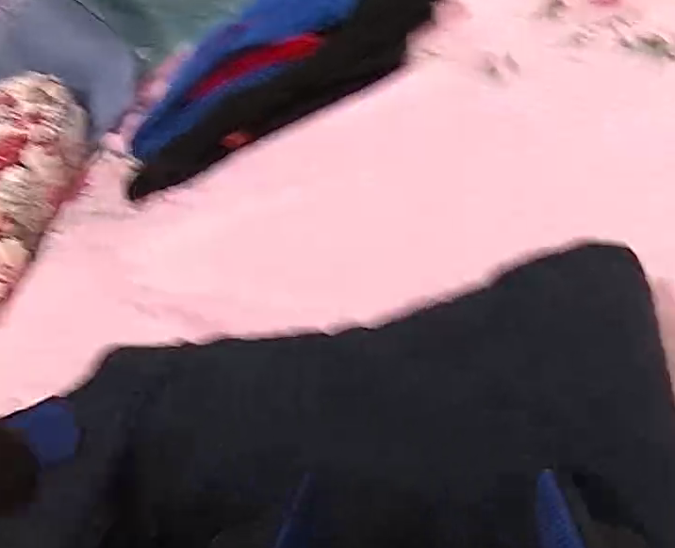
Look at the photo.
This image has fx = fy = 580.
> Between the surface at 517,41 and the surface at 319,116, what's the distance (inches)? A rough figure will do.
6 in
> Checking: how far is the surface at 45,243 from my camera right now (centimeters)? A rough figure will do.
Maybe 64 cm.
